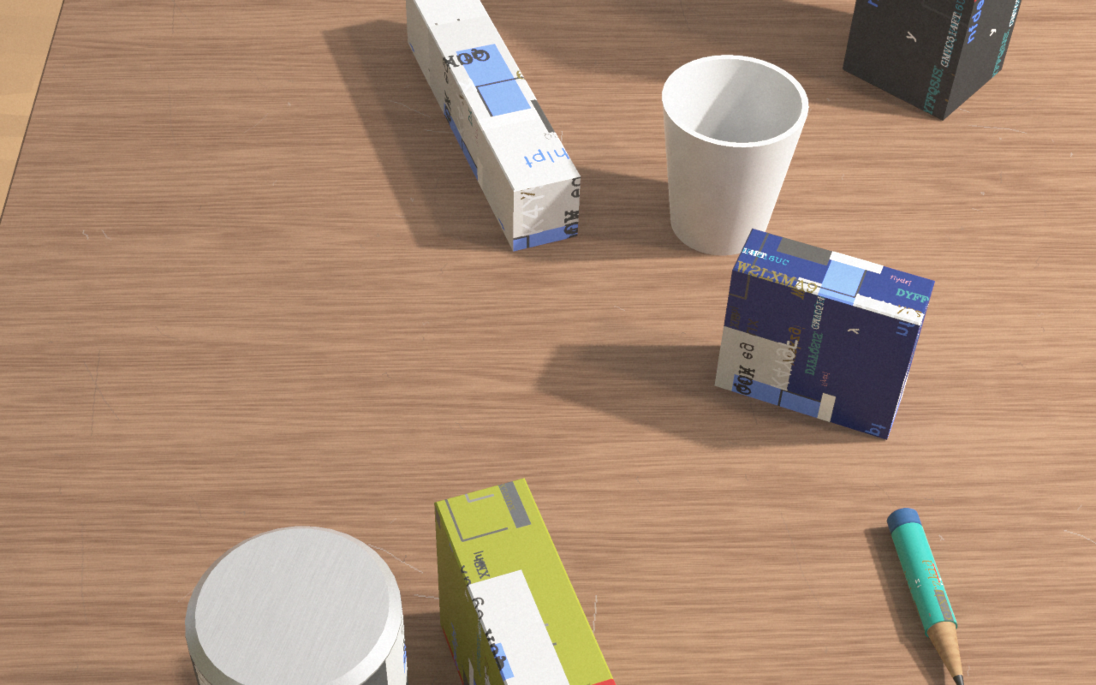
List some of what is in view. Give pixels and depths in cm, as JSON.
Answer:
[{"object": "cup", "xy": [724, 172], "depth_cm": 76.7}]

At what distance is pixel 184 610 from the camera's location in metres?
0.664

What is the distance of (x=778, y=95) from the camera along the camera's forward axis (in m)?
0.798

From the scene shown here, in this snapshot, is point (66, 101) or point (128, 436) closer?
point (128, 436)

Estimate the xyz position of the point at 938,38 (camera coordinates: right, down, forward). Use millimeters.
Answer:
(216, -168, 869)

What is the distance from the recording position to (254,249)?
81.5 cm

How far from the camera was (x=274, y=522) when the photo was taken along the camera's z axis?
697 millimetres

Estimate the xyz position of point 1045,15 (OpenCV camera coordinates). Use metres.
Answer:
(0.308, -0.202, 0.971)

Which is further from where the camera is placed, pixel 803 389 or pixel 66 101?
pixel 66 101

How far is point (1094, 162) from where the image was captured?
34.54 inches

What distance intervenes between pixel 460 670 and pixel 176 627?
0.123 metres

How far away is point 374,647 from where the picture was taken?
528 millimetres

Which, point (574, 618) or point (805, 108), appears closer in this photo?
point (574, 618)

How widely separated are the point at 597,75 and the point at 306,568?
455mm

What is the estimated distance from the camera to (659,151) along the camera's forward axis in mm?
875

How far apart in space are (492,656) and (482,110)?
35.8cm

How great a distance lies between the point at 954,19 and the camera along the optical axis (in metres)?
0.854

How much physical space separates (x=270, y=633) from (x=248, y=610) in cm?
1.2
